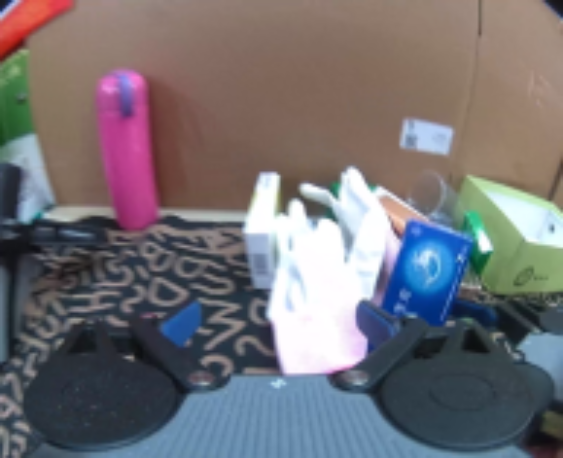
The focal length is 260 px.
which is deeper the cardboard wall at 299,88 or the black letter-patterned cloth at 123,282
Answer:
The cardboard wall.
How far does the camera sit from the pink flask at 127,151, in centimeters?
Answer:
27.1 cm.
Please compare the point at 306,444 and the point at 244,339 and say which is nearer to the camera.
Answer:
The point at 306,444.
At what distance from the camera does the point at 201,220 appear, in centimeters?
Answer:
33.2 cm.
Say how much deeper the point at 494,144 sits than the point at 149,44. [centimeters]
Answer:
6.2 cm.
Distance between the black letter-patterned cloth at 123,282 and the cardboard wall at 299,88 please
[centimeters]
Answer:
29.7 cm.
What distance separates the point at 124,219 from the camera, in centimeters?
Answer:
31.6 cm.
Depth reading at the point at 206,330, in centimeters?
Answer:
20.8 cm.
